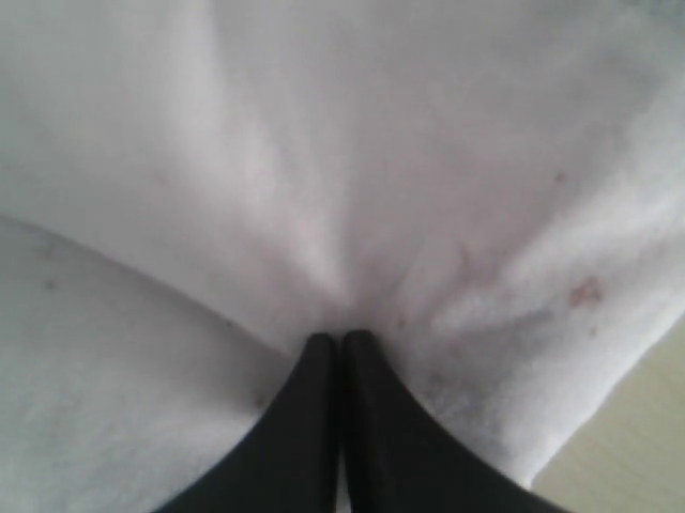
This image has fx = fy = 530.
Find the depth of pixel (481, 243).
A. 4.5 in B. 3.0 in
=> A.
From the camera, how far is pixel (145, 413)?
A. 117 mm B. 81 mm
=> A.
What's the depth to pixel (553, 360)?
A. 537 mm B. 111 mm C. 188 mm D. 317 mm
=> B.
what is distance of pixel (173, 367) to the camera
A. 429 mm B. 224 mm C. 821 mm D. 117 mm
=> D.
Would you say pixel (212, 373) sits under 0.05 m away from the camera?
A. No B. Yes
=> A.
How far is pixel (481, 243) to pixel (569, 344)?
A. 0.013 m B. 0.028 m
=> B.
